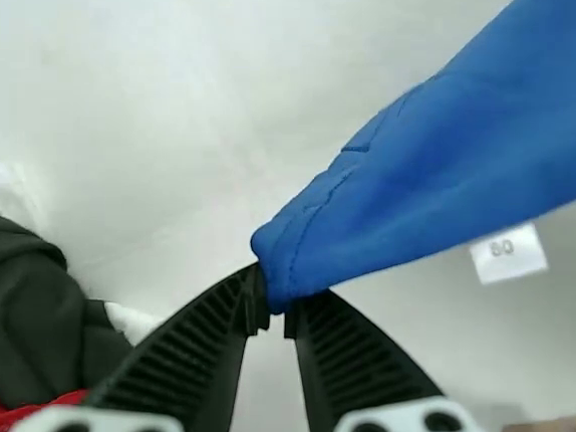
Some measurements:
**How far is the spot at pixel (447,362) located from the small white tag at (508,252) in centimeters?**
7.7 cm

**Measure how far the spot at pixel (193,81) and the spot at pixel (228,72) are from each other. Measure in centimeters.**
2.6 cm

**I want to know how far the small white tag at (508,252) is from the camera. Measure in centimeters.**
26.1 cm

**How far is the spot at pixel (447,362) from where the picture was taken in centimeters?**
27.8 cm

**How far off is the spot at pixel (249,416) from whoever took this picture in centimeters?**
32.1 cm

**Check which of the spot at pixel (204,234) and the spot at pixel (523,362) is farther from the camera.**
the spot at pixel (204,234)

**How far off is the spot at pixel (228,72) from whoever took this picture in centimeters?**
29.5 cm

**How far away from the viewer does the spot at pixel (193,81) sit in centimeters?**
30.3 cm

